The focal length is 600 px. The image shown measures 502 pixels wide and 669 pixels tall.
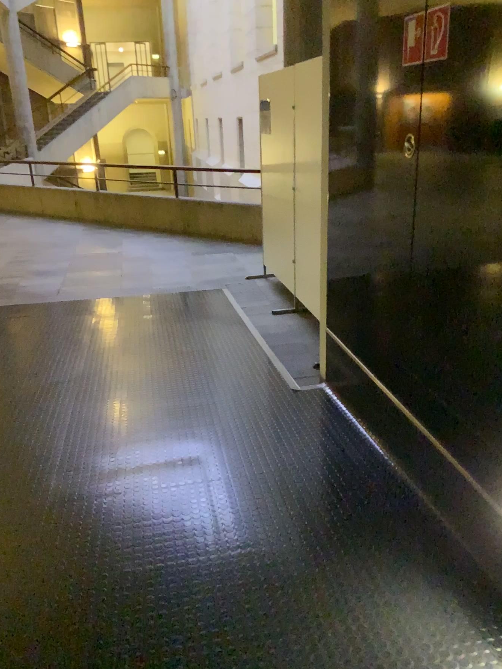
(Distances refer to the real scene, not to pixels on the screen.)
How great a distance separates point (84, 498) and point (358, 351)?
1.36m

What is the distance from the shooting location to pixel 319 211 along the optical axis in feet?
14.4

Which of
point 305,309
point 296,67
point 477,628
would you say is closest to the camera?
point 477,628

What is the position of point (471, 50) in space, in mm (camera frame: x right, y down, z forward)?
(599, -771, 1619)

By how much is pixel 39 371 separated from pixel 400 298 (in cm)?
236

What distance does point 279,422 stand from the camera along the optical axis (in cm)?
289

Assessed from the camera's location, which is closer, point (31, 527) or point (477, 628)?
point (477, 628)

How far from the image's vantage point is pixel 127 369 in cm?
364

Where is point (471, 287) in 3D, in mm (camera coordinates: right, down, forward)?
(651, -139, 1759)

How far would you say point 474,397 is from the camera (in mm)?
1806

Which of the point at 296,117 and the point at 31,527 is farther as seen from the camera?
the point at 296,117

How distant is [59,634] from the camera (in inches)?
65.1

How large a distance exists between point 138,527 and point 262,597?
0.58 metres

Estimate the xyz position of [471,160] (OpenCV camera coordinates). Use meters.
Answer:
(0.62, -0.49, 1.69)

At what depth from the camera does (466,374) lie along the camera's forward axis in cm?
184

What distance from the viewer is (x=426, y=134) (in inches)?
75.1

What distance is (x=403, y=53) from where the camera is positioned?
6.52 ft

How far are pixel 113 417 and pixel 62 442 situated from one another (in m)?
0.31

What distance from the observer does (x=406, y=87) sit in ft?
6.57

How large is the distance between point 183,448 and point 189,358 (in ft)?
4.06

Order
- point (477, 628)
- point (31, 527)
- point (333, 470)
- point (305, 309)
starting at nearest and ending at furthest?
1. point (477, 628)
2. point (31, 527)
3. point (333, 470)
4. point (305, 309)

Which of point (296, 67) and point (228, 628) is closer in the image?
point (228, 628)

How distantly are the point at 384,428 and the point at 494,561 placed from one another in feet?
2.86
